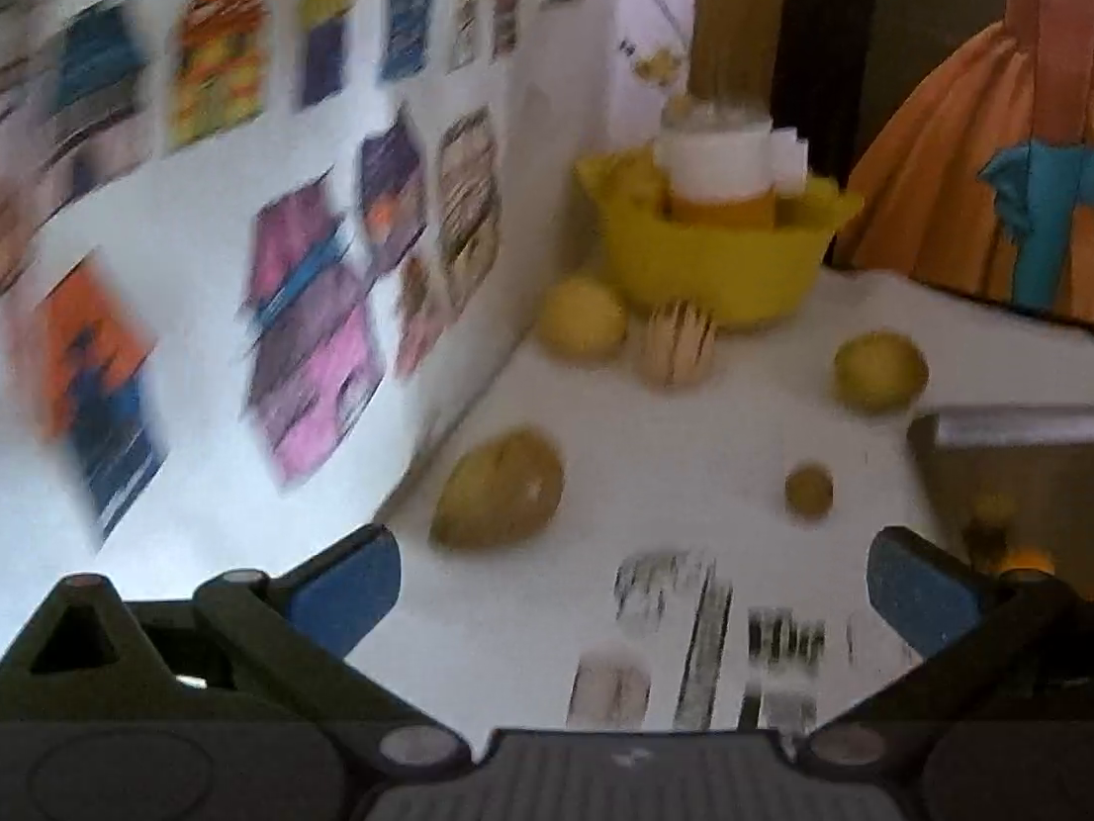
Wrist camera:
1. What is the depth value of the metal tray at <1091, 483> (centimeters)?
It's 41.1 cm away.
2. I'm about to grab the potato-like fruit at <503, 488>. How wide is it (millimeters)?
Close to 49 mm.
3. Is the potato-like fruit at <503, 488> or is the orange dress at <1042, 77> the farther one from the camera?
The orange dress is further.
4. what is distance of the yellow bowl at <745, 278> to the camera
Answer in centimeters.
Close to 51.2 cm.
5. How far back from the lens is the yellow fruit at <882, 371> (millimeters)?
Roughly 460 mm from the viewpoint.
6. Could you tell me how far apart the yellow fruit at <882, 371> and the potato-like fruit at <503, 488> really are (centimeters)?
I'd say 26.1 cm.
